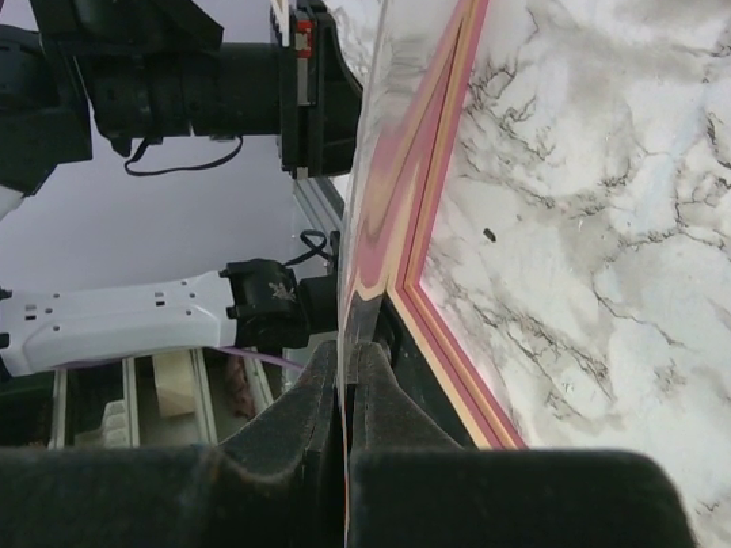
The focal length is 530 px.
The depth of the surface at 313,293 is 56.5 cm.
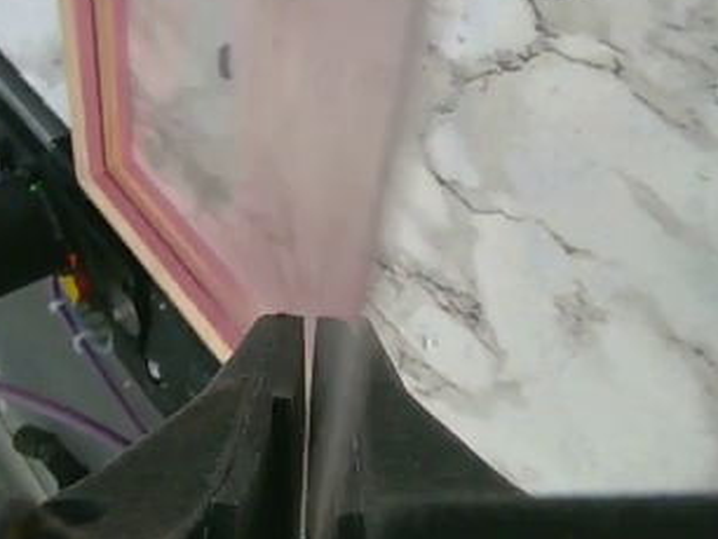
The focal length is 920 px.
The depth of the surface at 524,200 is 22.7 cm.
